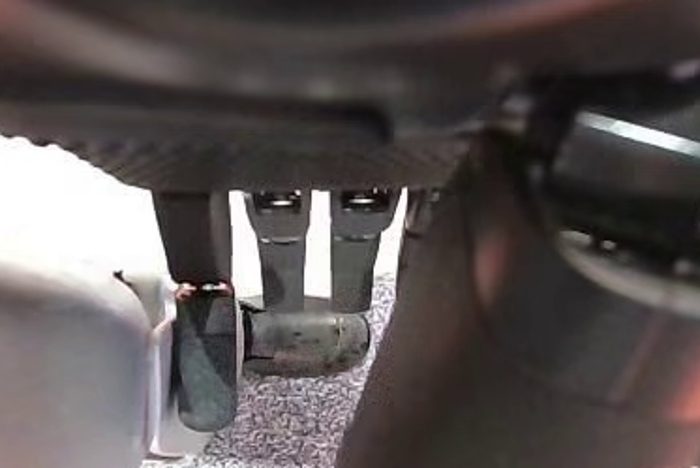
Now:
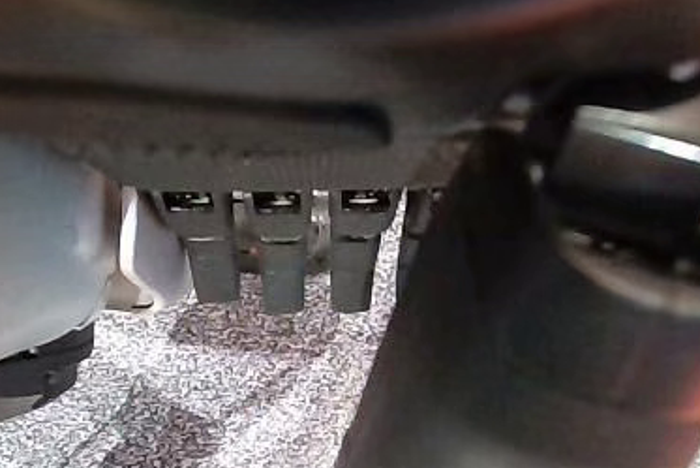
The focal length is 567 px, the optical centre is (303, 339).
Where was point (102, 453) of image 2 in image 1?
out of view
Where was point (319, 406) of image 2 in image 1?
out of view
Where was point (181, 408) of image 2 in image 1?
out of view
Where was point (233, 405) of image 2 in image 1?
out of view
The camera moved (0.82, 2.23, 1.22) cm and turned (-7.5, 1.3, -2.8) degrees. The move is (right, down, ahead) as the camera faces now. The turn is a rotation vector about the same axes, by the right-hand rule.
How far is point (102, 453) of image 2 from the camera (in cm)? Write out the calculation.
Same point in image 1: out of view, so can't triangulate
Estimated depth: about 52.7 cm
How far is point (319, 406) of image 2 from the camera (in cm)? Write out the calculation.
Same point in image 1: out of view, so can't triangulate
Estimated depth: about 54.2 cm
